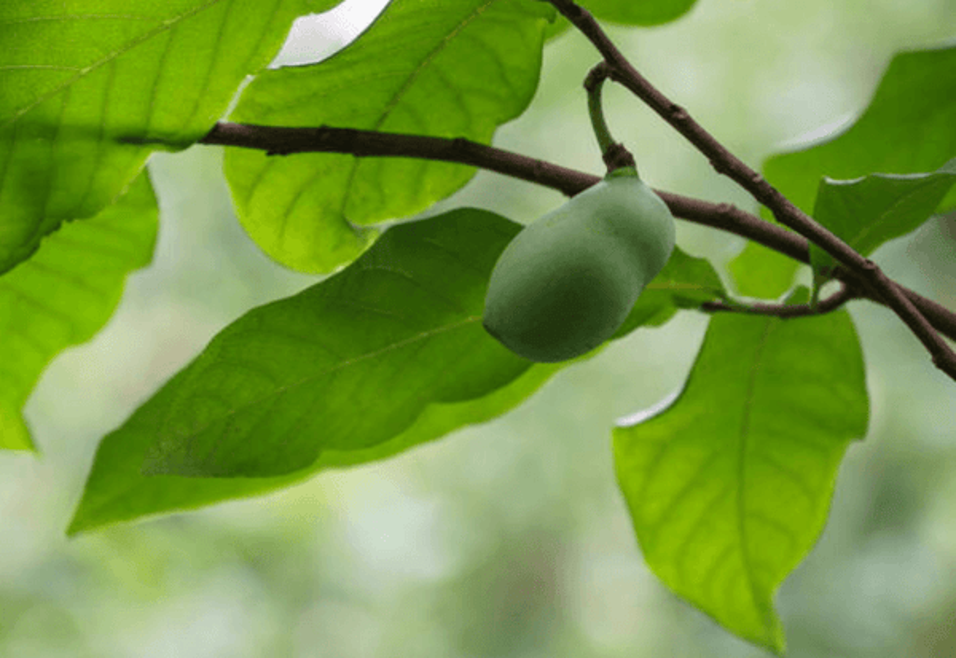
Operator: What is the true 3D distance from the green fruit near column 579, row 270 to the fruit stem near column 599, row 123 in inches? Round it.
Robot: 3 inches
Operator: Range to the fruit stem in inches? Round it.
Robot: 21 inches
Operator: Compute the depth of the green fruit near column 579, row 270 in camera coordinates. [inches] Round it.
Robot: 19 inches
